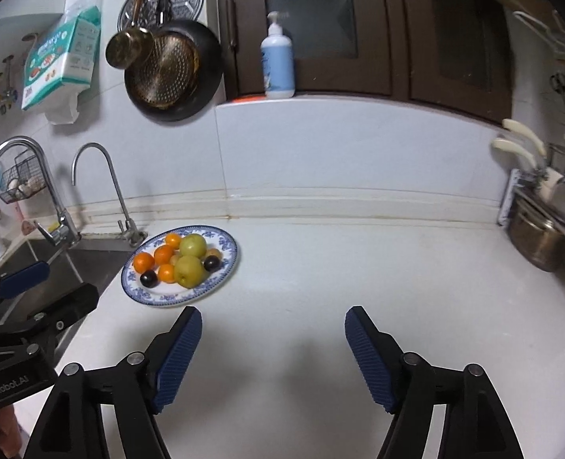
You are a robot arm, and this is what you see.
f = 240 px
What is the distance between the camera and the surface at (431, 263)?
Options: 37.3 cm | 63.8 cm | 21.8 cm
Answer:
37.3 cm
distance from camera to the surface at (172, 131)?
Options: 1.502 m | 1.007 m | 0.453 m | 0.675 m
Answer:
0.453 m
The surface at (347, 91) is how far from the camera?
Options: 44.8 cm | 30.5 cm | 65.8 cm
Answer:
44.8 cm
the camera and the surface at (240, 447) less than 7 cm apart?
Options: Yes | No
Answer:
No
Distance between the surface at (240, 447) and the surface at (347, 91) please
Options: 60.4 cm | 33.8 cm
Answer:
60.4 cm
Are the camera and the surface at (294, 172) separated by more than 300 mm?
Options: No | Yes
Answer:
Yes
